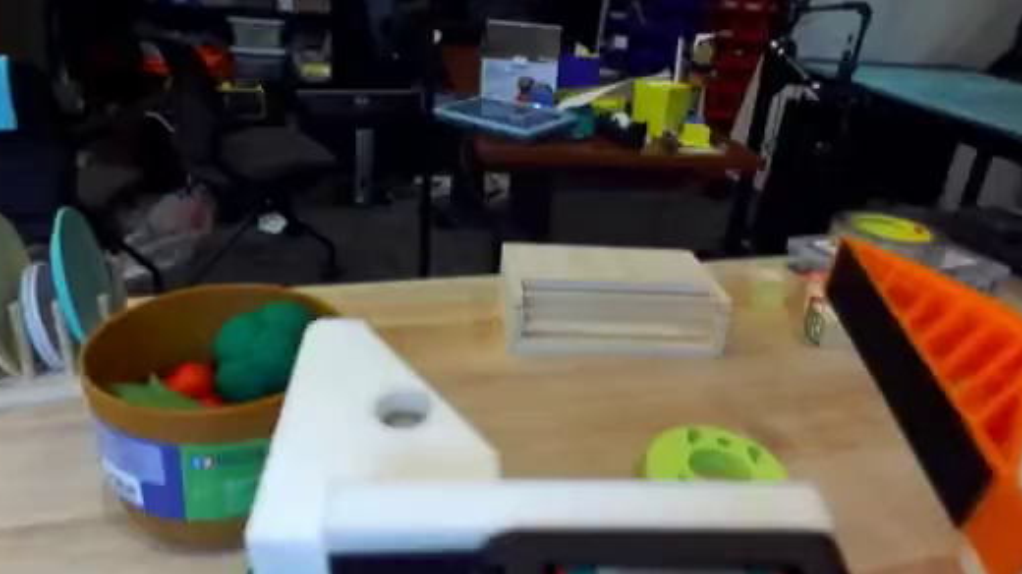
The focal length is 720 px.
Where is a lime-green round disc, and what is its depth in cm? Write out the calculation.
Position in the image: (694, 451)
Edges: (647, 452), (773, 455)
Size in the image = √((773 − 647)² + (455 − 452)²) = 126 px
Real size ≈ 8.3 cm
Depth = focal length × real size ÷ size in the image = 720 × 8.3 ÷ 126 = 47.4 cm
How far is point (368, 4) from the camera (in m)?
3.576
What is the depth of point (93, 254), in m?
0.526
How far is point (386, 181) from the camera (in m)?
3.590
